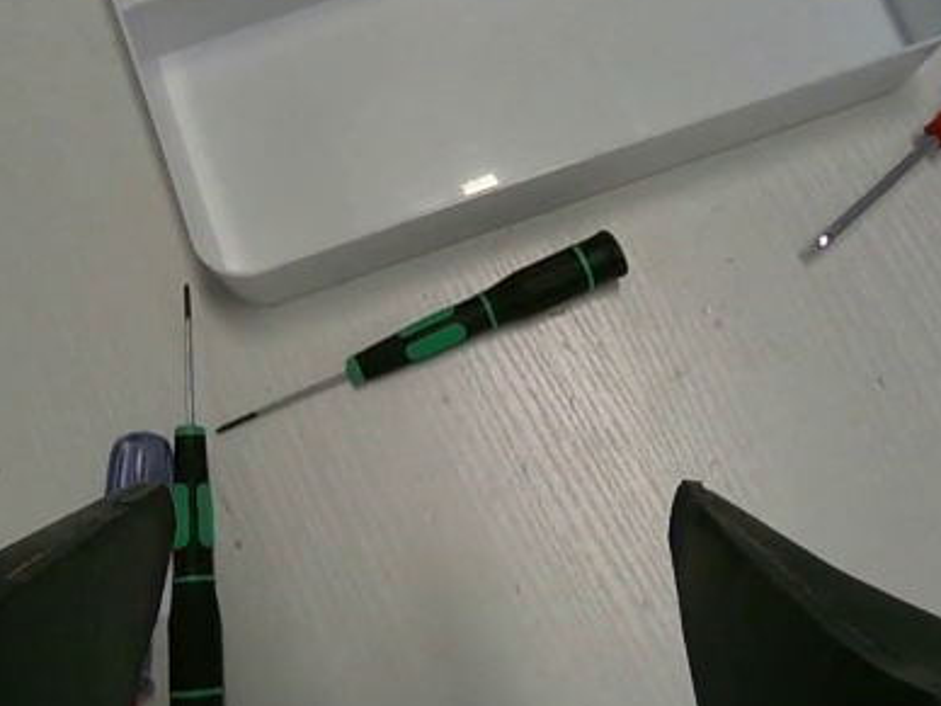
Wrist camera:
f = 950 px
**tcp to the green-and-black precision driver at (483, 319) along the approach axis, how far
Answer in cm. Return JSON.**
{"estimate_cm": 14.0}

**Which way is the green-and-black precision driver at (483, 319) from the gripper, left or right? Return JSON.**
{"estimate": "right"}

